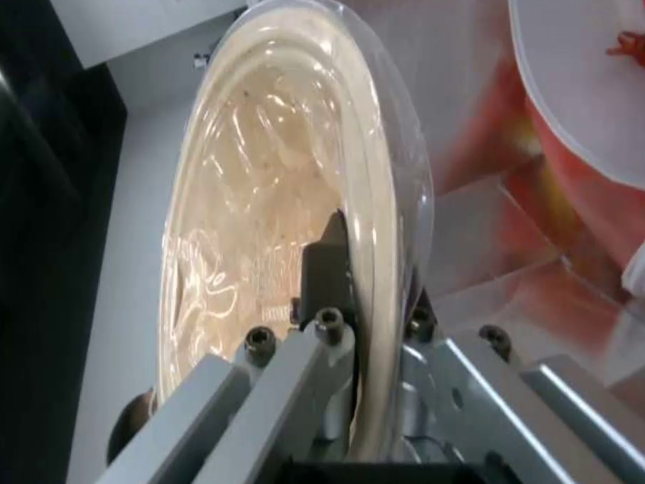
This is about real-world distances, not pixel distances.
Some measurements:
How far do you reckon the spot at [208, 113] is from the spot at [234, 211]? 3.9 cm
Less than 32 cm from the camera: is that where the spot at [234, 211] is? yes
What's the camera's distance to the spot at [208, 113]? 17.0 cm
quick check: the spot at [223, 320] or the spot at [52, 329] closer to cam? the spot at [223, 320]
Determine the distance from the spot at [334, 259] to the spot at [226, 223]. 9.2 cm
